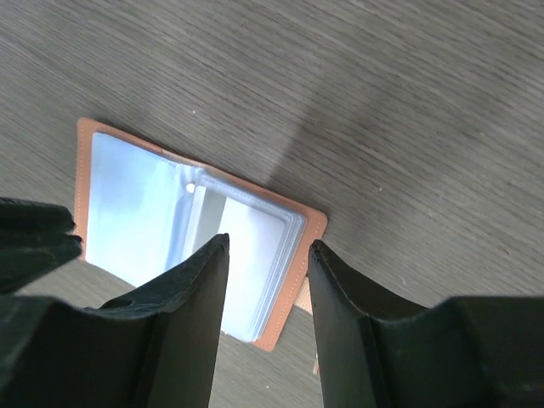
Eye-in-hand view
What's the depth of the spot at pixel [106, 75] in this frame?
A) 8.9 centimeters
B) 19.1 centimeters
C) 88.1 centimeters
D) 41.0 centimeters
B)
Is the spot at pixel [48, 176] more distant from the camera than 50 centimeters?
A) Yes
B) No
B)
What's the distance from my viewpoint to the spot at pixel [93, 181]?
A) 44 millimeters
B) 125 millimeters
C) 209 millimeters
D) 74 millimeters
C)
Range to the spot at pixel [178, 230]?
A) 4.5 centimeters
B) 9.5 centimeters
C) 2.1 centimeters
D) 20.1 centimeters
D)
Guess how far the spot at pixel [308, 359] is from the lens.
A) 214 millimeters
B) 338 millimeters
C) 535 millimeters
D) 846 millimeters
A)
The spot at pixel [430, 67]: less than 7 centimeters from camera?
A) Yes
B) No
B)
